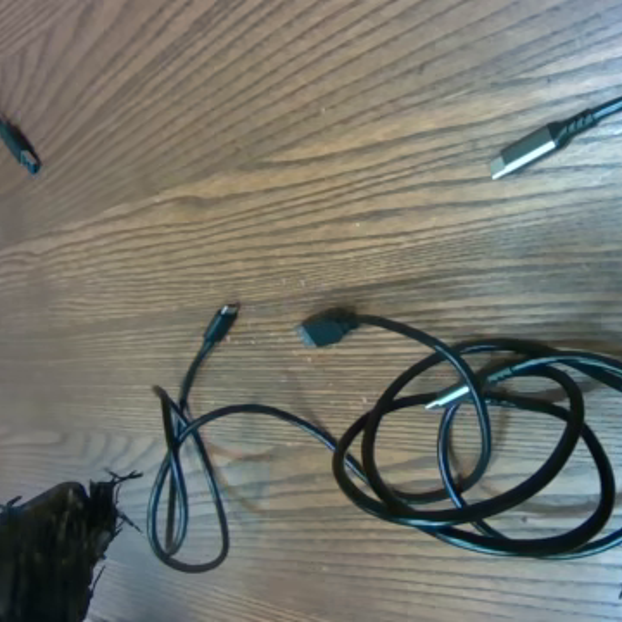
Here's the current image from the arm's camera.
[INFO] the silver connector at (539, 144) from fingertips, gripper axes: right by 62mm, then up by 39mm, then forward by 150mm
